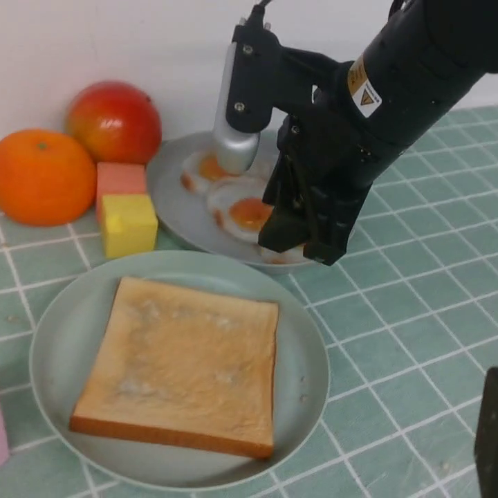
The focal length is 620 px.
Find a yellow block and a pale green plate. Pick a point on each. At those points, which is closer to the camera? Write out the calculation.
Yellow block: pixel (128, 222), depth ≈ 44.9 cm
Pale green plate: pixel (155, 465), depth ≈ 34.9 cm
Compare the depths: 34.9 < 44.9
Closer to the camera: pale green plate
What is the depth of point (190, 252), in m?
0.46
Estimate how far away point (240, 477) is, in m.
0.35
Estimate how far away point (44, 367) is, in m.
0.37
